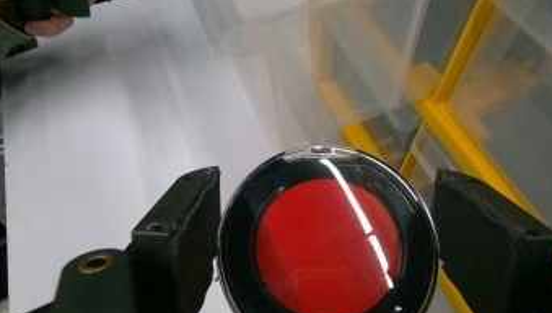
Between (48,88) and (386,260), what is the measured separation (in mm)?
408

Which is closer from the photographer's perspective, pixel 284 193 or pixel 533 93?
pixel 284 193

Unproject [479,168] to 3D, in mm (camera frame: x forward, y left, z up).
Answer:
(168, -99, -6)

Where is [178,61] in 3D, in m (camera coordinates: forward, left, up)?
(0.391, 0.106, 0.103)

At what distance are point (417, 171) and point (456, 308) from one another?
0.095 meters

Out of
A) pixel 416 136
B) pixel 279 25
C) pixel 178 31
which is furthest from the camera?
pixel 178 31

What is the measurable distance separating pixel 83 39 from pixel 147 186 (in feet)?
0.725

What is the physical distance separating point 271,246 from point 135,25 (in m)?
0.417

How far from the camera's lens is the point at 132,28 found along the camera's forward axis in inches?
16.68

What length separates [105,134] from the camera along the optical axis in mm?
344

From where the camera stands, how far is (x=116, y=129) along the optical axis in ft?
1.135

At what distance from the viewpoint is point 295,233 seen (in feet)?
0.282

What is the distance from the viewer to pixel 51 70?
393 millimetres

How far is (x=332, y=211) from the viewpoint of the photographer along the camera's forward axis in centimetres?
8.7

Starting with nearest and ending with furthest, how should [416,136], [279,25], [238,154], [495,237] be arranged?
1. [495,237]
2. [279,25]
3. [416,136]
4. [238,154]

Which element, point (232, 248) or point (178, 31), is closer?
point (232, 248)

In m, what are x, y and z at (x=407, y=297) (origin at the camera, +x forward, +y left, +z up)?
(0.078, -0.030, -0.032)

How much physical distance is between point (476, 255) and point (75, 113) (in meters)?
0.379

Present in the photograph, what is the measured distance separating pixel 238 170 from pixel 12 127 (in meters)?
0.230

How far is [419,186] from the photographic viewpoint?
0.796 ft

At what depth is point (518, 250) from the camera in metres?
0.062

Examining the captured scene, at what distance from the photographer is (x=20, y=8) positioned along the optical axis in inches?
12.28

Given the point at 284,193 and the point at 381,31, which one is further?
the point at 381,31
